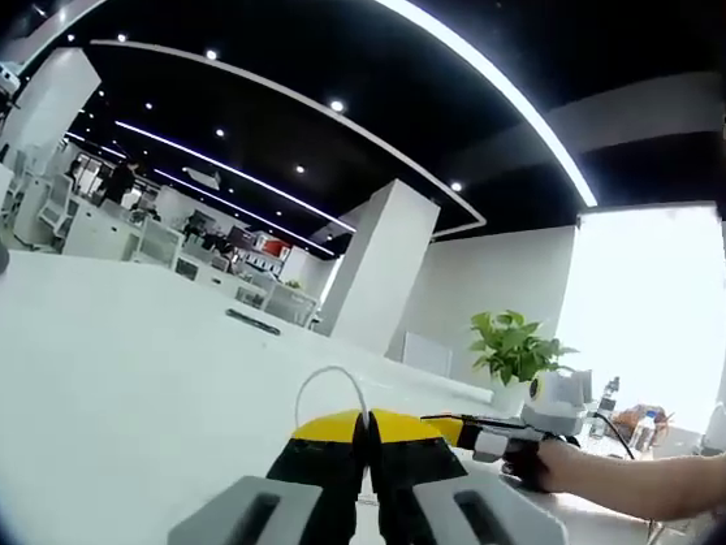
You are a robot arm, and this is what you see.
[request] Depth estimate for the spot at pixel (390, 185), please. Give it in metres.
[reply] 3.15
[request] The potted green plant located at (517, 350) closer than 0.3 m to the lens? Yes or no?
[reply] No.
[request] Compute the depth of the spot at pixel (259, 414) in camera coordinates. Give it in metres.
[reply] 0.22
